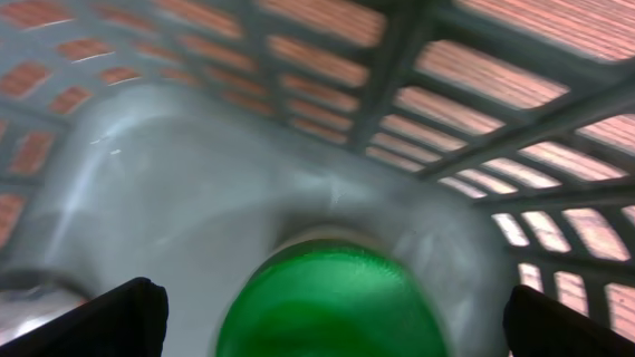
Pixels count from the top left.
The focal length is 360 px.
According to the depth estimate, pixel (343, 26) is 7.1 cm from the camera.
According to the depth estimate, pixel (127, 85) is 17.3 cm from the camera.
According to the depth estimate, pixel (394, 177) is 17.5 cm from the camera.
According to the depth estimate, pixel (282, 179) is 18.6 cm from the camera.
